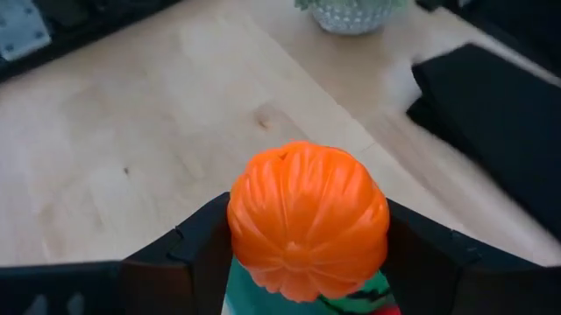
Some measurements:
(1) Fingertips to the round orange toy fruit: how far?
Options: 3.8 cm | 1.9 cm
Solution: 3.8 cm
